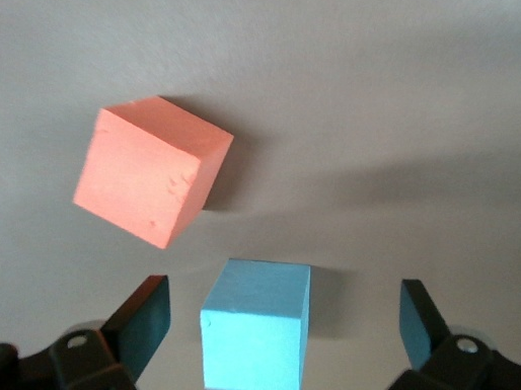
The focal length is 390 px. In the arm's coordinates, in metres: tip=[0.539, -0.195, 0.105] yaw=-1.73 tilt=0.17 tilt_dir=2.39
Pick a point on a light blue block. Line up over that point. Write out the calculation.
Light blue block: pixel (257, 323)
Going straight down, the gripper lands at: (310, 204)
Gap right in the image ≈ -0.028 m
Gap up in the image ≈ -0.054 m
Image right, in the arm's axes = (cos(yaw), sin(yaw)) = (cos(-1.73), sin(-1.73)) = (-0.159, -0.987)
Image up, in the arm's axes = (-sin(yaw), cos(yaw)) = (0.987, -0.159)
Move = gap right × image right + gap up × image up = -0.028 × (-0.159, -0.987) + (-0.054) × (0.987, -0.159) = (-0.049, 0.036) m
New position = tip + move = (0.539, -0.195) + (-0.049, 0.036) = (0.490, -0.159) m
Distance to move = √((-0.049)² + 0.036²) = 0.061 m
Lined up before the move (within 0.02 m)? 0.061 ≥ 0.02, so no
